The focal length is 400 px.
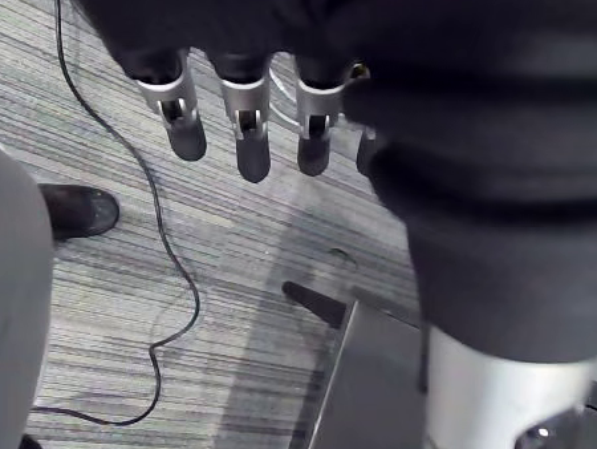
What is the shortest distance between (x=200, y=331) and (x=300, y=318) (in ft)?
0.569

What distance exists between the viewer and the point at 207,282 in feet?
2.090

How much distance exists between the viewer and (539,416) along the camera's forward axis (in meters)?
0.078

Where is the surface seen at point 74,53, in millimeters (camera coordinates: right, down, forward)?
(-294, -225, 529)

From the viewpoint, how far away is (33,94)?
51.7 centimetres

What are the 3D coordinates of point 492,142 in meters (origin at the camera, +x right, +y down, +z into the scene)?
(0.029, -0.012, 0.060)

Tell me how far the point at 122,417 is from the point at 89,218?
12.11 inches

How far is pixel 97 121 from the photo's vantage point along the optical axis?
54.8 centimetres

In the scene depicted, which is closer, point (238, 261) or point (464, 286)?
point (464, 286)

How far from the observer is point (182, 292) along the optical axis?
0.624 m

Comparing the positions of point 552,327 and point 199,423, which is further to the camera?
point 199,423

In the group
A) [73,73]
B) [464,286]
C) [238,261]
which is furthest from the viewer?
[238,261]

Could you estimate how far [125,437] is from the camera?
617 millimetres

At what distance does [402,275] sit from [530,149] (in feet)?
2.492

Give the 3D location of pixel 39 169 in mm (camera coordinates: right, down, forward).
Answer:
(-339, -72, 529)

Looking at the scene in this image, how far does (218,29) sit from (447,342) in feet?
0.277

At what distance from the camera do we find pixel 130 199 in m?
0.577

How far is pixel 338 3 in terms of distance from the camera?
0.067 metres

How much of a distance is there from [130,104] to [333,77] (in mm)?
505

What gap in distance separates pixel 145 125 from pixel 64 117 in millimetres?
99

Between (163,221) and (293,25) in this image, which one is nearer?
(293,25)

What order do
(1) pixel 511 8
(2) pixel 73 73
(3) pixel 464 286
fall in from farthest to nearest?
(2) pixel 73 73 → (3) pixel 464 286 → (1) pixel 511 8

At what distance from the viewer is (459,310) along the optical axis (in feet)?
0.245
